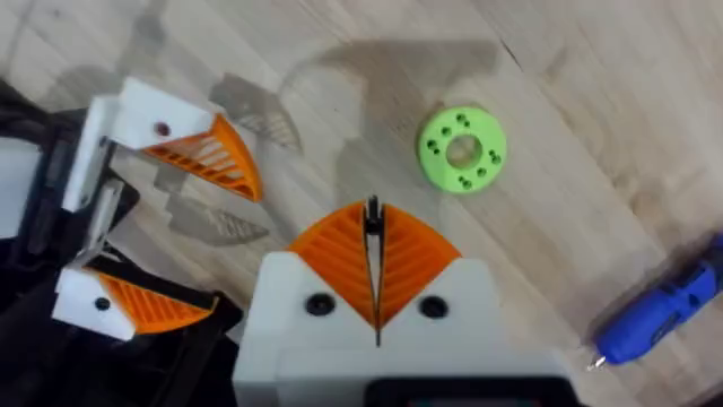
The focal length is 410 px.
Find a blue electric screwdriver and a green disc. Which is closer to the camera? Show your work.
Blue electric screwdriver: pixel (669, 304), depth ~ 46.6 cm
Green disc: pixel (458, 122), depth ~ 41.1 cm
Compare the depths: 41.1 < 46.6
Closer: green disc
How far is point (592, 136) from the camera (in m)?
0.440
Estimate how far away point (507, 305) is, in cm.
49.9
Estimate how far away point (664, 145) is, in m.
0.447
